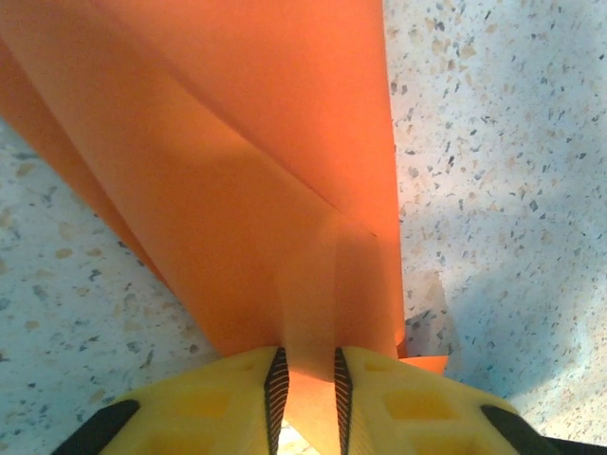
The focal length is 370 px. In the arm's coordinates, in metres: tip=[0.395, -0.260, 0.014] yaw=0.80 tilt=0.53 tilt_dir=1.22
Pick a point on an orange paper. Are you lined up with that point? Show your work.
Orange paper: pixel (237, 142)
Going straight down, the gripper lands at: (308, 362)
Offset right in the picture ≈ -0.015 m
Offset up in the picture ≈ 0.055 m
Picture right, in the arm's axes = (cos(yaw), sin(yaw)) = (cos(0.80), sin(0.80)) = (0.697, 0.717)
Picture up, in the arm's axes = (-sin(yaw), cos(yaw)) = (-0.717, 0.697)
Move = offset right × picture right + offset up × picture up = -0.015 × (0.697, 0.717) + 0.055 × (-0.717, 0.697) = (-0.050, 0.028) m
Target = tip + move = (0.395, -0.260) + (-0.050, 0.028) = (0.345, -0.232) m
Length of the move = √((-0.050)² + 0.028²) = 0.057 m
Lined up (within 0.02 m)? 0.057 ≥ 0.02, so no
